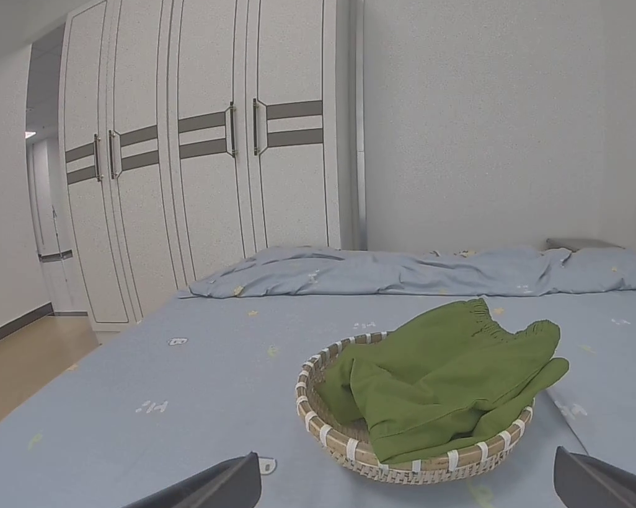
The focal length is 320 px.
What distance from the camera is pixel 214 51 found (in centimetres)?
137.8

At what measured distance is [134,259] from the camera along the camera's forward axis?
1.648 m

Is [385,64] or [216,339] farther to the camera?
[385,64]

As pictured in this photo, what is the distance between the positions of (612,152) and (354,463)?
7.201 feet

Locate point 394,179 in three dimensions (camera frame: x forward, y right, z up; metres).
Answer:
(1.814, 0.424, 0.433)

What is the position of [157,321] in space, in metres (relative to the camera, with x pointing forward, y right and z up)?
(0.840, -0.435, -0.165)

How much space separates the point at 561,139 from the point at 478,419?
2021 millimetres

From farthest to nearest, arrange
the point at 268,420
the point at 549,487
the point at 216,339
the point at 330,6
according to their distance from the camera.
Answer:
the point at 330,6
the point at 216,339
the point at 268,420
the point at 549,487

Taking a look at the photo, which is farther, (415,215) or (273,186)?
(415,215)

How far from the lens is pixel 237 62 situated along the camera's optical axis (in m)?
1.369

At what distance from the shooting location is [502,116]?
1608mm

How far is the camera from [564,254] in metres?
0.898

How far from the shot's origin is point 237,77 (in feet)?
4.530

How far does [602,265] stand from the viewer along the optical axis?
0.782 meters

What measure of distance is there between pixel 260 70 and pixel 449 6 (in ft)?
3.860

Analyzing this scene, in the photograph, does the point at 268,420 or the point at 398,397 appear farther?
the point at 268,420

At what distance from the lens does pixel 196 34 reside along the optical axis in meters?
1.379

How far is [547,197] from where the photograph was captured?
1618 millimetres

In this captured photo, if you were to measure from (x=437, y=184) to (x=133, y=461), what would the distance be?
5.964 ft

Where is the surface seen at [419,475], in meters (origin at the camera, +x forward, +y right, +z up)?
(0.210, 0.072, -0.176)

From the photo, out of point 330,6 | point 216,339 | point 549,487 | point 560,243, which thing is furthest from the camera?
point 560,243

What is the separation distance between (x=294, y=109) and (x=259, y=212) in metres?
0.464

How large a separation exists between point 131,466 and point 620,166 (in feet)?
7.538
